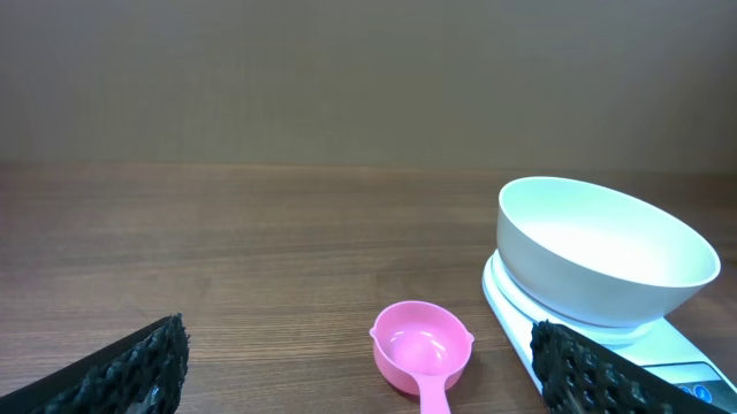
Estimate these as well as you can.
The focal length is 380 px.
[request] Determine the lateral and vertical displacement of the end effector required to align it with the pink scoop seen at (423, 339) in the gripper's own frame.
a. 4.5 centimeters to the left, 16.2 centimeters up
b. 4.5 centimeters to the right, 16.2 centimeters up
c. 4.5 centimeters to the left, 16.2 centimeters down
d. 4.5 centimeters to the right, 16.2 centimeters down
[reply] d
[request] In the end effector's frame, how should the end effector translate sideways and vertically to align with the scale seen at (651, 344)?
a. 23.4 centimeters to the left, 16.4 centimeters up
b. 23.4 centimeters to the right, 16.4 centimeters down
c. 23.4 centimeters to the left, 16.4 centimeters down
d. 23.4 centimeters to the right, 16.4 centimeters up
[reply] b
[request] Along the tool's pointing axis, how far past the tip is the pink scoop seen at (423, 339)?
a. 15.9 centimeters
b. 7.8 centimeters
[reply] a
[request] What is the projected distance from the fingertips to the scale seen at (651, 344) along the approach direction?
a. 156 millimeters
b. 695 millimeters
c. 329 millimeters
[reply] a
